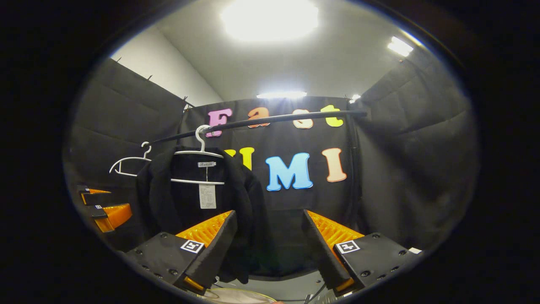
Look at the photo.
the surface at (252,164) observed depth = 101.8 centimetres
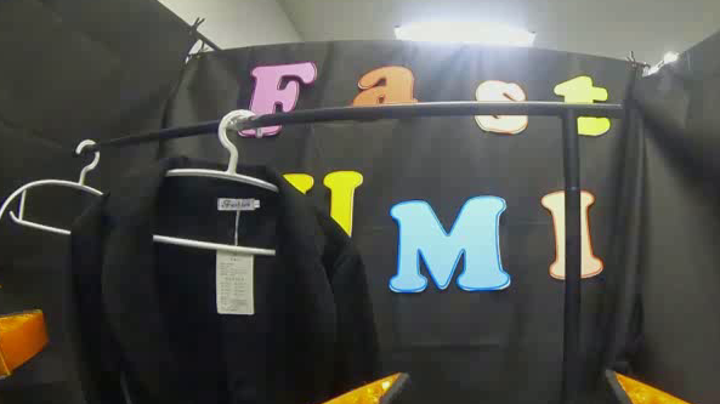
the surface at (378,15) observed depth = 275.6 centimetres
